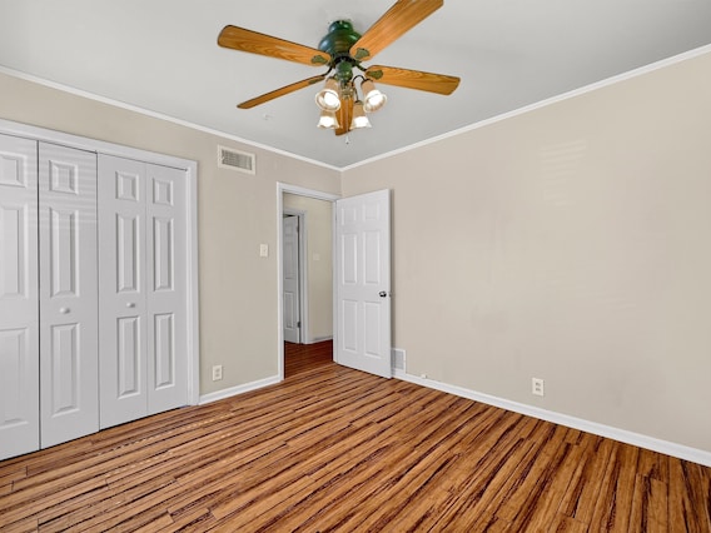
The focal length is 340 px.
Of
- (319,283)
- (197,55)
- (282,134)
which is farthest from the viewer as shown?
(319,283)

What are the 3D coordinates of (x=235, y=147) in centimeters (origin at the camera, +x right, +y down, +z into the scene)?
(-117, -117, 328)

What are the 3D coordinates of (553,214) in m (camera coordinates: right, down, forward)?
(1.56, -0.41, 2.63)

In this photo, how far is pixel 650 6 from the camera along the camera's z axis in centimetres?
171

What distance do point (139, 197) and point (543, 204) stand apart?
3.25 meters

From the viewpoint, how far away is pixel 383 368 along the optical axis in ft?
12.1

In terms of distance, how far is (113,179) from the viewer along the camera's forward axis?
2.59m

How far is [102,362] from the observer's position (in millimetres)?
2523

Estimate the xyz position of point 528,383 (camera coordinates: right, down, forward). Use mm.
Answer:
(1422, 959, 2749)

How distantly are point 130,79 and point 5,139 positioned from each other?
2.86 feet

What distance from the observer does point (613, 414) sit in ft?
7.73

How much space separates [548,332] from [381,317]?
1629 millimetres

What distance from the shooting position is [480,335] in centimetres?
304

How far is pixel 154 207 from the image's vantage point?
2.80m

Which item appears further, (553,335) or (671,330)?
(553,335)

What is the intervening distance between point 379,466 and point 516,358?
1485 mm

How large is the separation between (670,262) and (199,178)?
363 centimetres

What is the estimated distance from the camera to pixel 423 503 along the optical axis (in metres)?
1.76

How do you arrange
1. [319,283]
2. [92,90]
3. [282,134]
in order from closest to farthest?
[92,90] → [282,134] → [319,283]

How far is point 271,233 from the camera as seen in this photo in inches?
140

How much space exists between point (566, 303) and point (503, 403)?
39.7 inches

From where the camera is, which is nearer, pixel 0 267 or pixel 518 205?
pixel 0 267

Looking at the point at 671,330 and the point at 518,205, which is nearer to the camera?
the point at 671,330
